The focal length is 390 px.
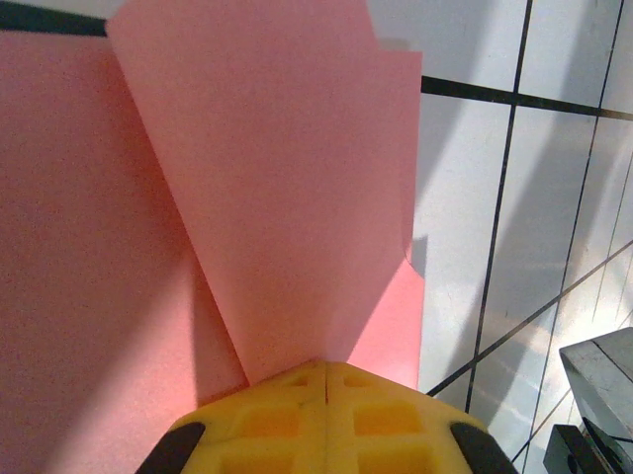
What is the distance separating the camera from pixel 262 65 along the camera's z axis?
6.6cm

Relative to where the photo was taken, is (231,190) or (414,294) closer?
(231,190)

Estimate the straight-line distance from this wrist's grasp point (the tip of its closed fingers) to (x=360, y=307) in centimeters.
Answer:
2.0

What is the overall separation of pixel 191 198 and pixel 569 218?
203 millimetres

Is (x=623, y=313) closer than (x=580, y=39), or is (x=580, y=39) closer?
(x=580, y=39)

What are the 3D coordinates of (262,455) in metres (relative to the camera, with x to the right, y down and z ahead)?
(-0.008, 0.033, 0.059)

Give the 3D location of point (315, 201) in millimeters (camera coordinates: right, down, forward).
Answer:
(0, -8, 81)

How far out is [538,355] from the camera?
0.22m

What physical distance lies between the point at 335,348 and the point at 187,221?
0.05 m

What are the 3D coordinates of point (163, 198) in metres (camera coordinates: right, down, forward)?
(-0.023, -0.006, 0.060)

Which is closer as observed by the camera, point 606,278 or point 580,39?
point 580,39

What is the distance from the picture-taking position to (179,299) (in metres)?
0.07

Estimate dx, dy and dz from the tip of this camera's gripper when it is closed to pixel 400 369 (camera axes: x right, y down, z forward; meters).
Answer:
(0.024, 0.005, 0.024)

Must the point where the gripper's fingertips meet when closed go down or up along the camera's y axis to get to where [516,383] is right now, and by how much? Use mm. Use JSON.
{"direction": "down", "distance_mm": 42}

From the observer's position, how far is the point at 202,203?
64mm

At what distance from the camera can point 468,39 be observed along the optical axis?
104 millimetres

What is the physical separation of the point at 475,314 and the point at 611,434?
0.05 m

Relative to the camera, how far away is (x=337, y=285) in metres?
0.09

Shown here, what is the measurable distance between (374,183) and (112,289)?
5.9 cm

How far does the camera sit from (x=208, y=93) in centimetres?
6.1

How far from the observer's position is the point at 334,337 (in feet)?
0.31

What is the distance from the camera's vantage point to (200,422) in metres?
0.07

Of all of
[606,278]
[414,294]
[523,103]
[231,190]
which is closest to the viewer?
[231,190]

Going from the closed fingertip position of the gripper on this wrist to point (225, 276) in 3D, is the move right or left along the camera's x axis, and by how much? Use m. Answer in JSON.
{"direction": "left", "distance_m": 0.017}

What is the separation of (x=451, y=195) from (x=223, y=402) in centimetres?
8.5

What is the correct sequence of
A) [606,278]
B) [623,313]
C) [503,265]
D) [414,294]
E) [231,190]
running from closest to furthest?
[231,190] < [414,294] < [503,265] < [606,278] < [623,313]
